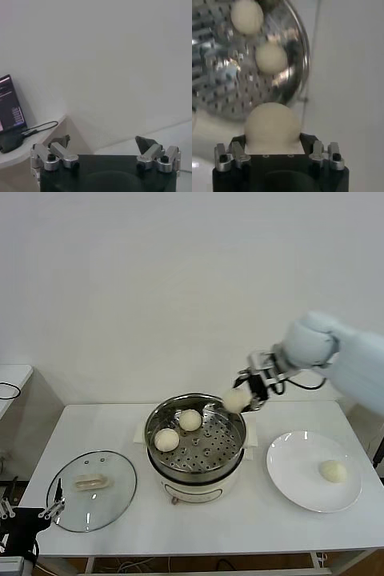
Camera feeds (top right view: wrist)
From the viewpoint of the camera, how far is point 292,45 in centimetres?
40.9

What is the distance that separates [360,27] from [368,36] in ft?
0.18

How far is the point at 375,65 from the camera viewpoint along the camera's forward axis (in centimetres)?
51.8

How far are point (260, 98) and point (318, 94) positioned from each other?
1.061 ft

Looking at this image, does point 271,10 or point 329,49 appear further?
point 329,49

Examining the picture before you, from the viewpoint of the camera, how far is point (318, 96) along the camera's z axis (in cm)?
65.4

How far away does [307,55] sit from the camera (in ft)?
1.30

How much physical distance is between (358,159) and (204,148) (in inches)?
16.31

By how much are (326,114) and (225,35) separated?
40.7 centimetres

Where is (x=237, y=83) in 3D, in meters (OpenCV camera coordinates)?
(-0.109, -0.027, 0.360)

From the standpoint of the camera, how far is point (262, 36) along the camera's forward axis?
410mm

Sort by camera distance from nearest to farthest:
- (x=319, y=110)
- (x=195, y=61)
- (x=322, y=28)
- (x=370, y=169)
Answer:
1. (x=195, y=61)
2. (x=370, y=169)
3. (x=319, y=110)
4. (x=322, y=28)

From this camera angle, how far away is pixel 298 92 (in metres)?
0.37

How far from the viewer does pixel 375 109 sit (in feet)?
1.59

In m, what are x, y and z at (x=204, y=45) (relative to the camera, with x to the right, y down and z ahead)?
(-0.169, -0.102, 0.330)

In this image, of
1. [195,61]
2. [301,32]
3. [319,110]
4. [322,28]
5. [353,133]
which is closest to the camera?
[195,61]

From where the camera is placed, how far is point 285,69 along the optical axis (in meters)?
0.40

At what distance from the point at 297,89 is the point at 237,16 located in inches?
7.87

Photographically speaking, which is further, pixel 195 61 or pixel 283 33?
pixel 283 33

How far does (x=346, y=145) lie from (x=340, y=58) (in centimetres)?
29.4

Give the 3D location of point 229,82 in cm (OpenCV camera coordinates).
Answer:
(-12.3, -2.8, 35.0)

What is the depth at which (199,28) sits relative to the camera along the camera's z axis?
32.9 centimetres

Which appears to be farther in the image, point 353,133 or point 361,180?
point 353,133
